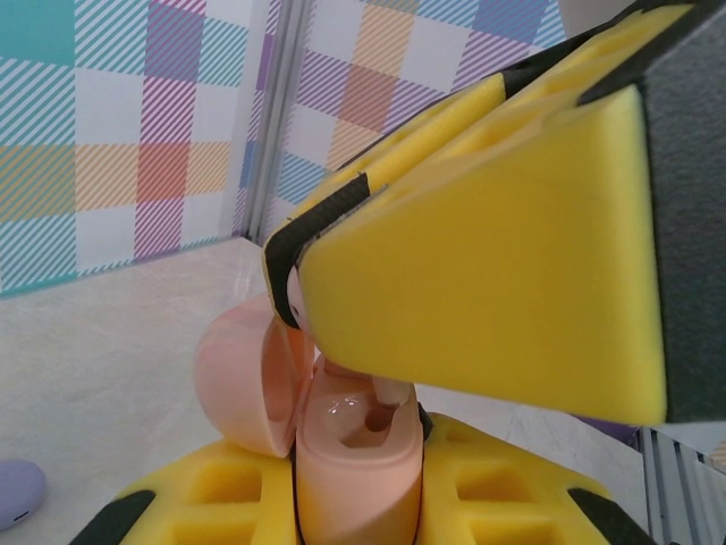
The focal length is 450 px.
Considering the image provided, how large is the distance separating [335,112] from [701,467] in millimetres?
744

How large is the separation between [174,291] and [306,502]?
1.965 ft

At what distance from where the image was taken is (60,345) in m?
0.465

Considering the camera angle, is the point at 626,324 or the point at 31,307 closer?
the point at 626,324

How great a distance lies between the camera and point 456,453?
70mm

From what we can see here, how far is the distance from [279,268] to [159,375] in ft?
1.497

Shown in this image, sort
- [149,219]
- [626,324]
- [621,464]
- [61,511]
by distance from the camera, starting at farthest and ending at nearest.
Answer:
[149,219] → [621,464] → [61,511] → [626,324]

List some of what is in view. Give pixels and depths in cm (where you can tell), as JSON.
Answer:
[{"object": "charging case", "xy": [354, 466], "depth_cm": 6.2}, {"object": "earbud", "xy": [296, 301]}]

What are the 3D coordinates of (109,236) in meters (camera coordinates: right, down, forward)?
(-0.350, -0.053, 0.627)

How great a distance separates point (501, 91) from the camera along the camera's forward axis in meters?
0.088

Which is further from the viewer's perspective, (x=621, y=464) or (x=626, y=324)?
(x=621, y=464)

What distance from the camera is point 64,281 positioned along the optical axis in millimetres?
593

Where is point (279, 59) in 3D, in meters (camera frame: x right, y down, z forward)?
(-0.130, -0.362, 0.749)

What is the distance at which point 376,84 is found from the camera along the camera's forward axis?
0.711 metres

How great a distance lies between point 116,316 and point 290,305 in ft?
1.782

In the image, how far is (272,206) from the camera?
34.34 inches

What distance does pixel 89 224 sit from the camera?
59.2 centimetres

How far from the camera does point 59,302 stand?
20.65 inches
